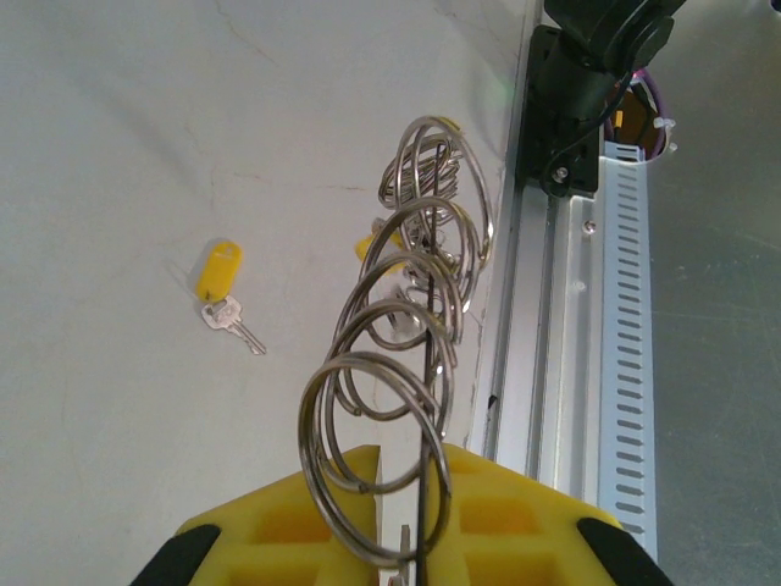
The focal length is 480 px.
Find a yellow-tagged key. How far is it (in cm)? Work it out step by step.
Position in the image: (223, 261)
Endpoints: (205, 266), (233, 278)
Apparent size = √((233 − 205)² + (278 − 266)²) = 30 px
True size ≈ 2.2 cm
Distance from the camera = focal length × true size / apparent size = 480 × 2.2 / 30 = 35.2 cm
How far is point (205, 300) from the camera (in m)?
0.33
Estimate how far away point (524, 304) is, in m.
0.36
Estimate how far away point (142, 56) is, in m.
0.41
